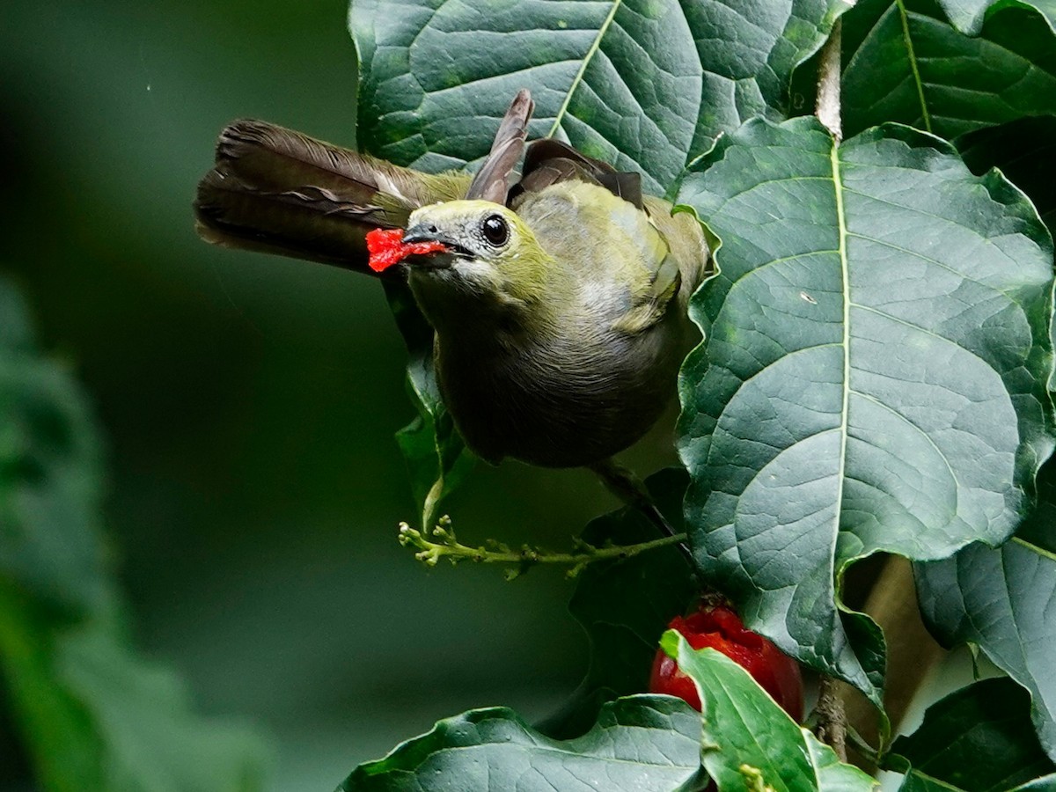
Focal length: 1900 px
The twig at (511, 555) is approximately 0.6cm in width.
A ruler laid along the twig at (511, 555) would read about 6.3cm.
Checking the split open red fruit at (737, 650) against the olive green bird at (500, 276), the farther from the camera turns out to be the olive green bird.
